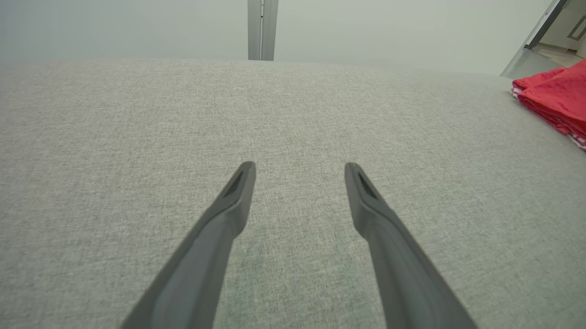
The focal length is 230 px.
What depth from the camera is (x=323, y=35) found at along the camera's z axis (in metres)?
0.624

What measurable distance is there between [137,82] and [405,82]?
1.149 ft

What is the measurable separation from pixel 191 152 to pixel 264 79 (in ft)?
0.485

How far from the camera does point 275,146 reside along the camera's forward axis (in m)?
0.185

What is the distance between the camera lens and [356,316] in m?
0.110

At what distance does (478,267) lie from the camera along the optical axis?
0.136m

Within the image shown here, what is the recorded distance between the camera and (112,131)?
175 mm

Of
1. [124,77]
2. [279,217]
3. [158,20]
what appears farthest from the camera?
[158,20]

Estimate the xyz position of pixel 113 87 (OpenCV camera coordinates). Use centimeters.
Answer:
(-18.6, -6.9, 22.2)

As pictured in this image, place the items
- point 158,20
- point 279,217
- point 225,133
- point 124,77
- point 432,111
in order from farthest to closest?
point 158,20 → point 432,111 → point 124,77 → point 225,133 → point 279,217

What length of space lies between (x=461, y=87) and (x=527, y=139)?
0.441ft

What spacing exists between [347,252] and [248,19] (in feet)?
1.989

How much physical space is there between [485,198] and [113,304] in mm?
255

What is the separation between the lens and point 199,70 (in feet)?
0.906

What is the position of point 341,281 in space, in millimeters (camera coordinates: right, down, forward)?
(26, 69, 120)

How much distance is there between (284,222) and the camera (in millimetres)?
138

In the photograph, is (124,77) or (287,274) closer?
(287,274)

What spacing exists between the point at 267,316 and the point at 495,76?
611mm

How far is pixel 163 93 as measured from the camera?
0.223 meters

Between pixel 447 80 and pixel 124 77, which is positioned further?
pixel 447 80

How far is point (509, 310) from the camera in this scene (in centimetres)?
12.2

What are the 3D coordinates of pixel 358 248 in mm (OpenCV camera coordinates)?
(39, 57, 133)

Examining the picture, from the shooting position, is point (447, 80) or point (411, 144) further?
point (447, 80)
